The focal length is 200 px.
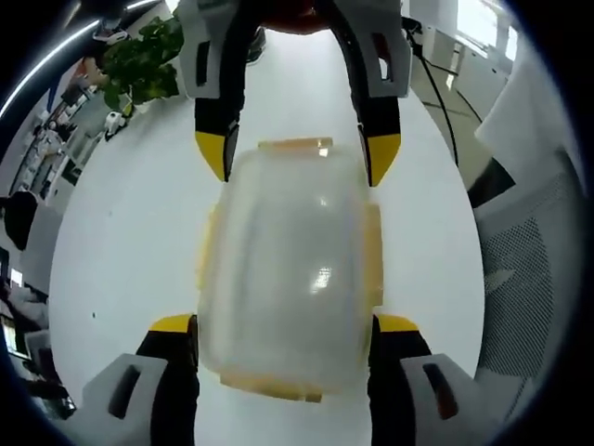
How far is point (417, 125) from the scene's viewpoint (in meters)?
0.23

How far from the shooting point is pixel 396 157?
211 millimetres

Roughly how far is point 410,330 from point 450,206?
0.17 metres

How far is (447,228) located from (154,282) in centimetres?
35.8

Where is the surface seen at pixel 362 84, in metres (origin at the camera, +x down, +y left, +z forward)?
(-0.072, -0.036, 0.077)

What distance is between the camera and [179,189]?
0.25m

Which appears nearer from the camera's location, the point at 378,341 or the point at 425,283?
the point at 378,341

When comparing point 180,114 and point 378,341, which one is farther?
point 180,114

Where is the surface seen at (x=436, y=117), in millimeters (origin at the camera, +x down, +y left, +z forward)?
(-979, -1309, 1226)

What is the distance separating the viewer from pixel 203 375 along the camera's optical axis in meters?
0.15

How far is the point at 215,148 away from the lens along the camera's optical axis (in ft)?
0.38

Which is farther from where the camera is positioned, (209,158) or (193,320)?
(209,158)

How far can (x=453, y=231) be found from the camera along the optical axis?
0.16m

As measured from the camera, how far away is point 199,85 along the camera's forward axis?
0.08 m

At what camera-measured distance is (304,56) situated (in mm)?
375

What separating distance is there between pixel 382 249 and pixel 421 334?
95 mm

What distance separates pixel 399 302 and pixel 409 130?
23.2cm

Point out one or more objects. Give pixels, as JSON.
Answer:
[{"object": "white table", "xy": [121, 223]}, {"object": "potted plant", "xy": [139, 65]}, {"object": "clear plastic container", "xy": [288, 269]}, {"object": "black cable", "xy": [436, 93]}, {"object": "grey mesh office chair", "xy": [520, 279]}]
